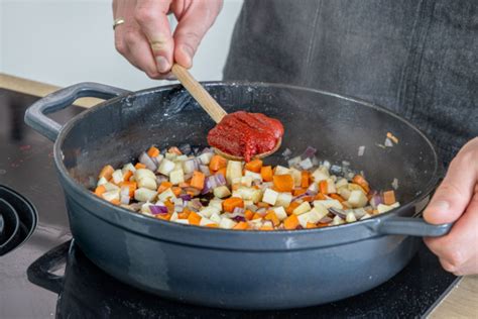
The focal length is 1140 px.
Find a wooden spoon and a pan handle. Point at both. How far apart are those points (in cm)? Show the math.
Wooden spoon: at (210, 106), depth ≈ 94.1 cm
Pan handle: at (63, 103), depth ≈ 92.4 cm
Gap across the image ≈ 11.9 cm
Depth gap = 94.1 - 92.4 = 1.7 cm
Straight-line distance = √(gap across the image² + depth gap²) = √(11.9² + 1.7²) = 12.0 cm
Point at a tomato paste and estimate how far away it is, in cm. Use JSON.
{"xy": [246, 134], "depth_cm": 92.8}
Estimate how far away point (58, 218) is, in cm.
91.5
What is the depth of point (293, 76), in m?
1.162
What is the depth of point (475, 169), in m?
0.800
